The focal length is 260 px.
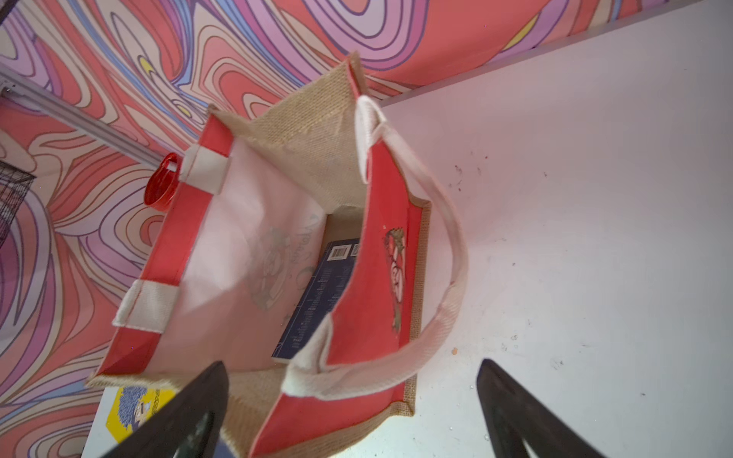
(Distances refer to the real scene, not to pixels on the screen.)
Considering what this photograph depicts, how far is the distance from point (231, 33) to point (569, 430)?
592 mm

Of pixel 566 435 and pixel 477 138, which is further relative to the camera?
pixel 477 138

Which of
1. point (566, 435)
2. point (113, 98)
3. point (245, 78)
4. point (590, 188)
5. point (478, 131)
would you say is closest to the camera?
point (566, 435)

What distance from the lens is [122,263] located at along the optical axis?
0.719 metres

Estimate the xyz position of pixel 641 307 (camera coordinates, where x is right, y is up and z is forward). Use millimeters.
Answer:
(270, -69, 240)

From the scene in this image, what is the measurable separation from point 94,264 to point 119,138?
1.075 feet

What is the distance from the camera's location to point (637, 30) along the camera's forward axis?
0.324 metres

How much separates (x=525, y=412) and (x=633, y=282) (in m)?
0.289

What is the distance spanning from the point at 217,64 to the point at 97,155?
474 mm

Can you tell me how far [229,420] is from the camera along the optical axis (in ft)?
0.459

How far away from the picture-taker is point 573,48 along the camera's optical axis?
355 mm

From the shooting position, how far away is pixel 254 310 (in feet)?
1.018

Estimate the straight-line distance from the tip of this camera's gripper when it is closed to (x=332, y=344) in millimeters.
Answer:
31

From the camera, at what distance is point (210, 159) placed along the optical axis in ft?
0.872

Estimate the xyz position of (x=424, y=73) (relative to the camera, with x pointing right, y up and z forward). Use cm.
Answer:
(12.8, 26.2, 46.3)

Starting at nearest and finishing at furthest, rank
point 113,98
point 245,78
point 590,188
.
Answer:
point 590,188, point 245,78, point 113,98

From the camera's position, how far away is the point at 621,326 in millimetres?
242

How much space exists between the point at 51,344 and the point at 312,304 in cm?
70.6

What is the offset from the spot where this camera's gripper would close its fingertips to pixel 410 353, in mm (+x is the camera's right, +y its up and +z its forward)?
(35, -24, 69)

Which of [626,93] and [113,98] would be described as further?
[113,98]

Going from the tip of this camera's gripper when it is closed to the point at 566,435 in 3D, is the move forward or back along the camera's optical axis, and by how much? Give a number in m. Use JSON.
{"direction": "back", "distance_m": 0.035}

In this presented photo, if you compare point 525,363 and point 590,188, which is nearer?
point 525,363

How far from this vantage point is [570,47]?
1.172 ft

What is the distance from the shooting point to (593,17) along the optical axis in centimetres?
35.6

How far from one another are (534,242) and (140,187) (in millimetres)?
978

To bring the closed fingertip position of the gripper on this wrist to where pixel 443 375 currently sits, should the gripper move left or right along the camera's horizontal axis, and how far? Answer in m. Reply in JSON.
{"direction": "right", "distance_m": 0.103}

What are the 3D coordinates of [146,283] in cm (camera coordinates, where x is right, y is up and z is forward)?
(-18.2, -4.5, 22.4)
